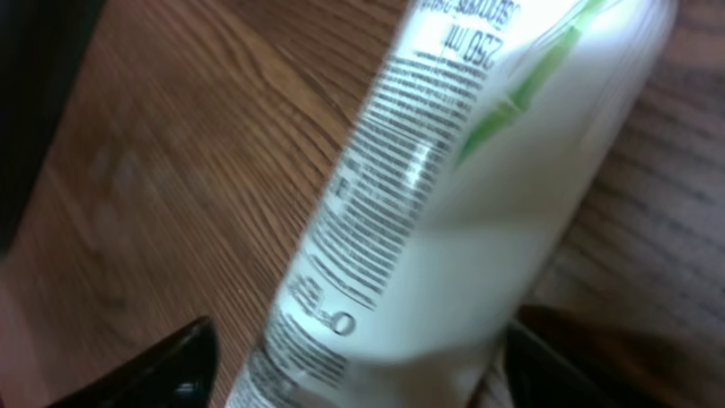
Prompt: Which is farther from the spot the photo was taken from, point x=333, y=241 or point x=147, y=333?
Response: Point x=147, y=333

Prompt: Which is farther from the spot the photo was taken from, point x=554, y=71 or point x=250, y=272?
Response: Point x=250, y=272

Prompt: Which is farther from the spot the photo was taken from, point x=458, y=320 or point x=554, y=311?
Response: Point x=554, y=311

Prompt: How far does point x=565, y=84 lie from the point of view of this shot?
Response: Roughly 6.6 cm

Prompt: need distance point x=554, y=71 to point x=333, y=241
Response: Roughly 5.6 cm

